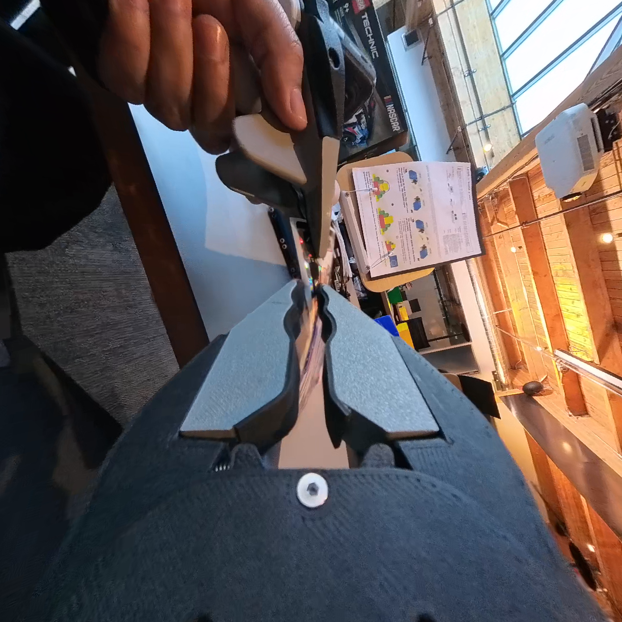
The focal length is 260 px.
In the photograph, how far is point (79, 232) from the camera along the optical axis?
75.9 cm

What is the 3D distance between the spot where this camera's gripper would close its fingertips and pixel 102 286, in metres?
0.89

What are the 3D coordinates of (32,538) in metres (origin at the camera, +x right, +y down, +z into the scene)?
(-0.143, 0.117, 0.134)

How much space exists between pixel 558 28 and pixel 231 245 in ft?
25.81

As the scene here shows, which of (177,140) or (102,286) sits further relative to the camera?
(102,286)

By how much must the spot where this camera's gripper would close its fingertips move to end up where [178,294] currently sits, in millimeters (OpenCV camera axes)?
(-88, 3, 20)

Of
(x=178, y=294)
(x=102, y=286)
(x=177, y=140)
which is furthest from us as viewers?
(x=102, y=286)

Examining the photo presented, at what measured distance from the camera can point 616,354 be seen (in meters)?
3.69

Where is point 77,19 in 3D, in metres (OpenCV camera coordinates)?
(-0.103, -0.128, 0.115)

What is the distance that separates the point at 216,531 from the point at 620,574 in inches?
333.80

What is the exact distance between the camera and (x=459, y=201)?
0.79 meters

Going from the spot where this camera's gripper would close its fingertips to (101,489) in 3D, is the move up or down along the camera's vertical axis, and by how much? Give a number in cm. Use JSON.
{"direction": "down", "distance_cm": 5.0}

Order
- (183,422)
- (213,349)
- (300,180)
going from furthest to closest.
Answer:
(300,180) → (213,349) → (183,422)

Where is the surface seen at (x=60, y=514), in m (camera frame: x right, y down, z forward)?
(-0.141, 0.115, 0.147)

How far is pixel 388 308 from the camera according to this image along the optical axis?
1.90 m

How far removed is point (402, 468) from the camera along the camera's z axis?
6.0 centimetres

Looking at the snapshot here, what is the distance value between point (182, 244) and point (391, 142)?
72.2 centimetres

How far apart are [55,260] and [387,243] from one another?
34.80 inches

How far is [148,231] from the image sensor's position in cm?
17.1

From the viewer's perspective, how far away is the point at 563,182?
8.477 feet

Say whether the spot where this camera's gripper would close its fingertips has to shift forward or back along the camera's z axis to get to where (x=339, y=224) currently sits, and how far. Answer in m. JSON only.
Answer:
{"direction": "forward", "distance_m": 0.666}

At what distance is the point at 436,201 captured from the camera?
739mm

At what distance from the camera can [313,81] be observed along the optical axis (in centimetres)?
14.0

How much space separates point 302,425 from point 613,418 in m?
5.88

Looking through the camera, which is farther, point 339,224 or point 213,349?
point 339,224

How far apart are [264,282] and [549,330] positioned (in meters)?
6.43

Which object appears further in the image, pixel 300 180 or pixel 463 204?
pixel 463 204
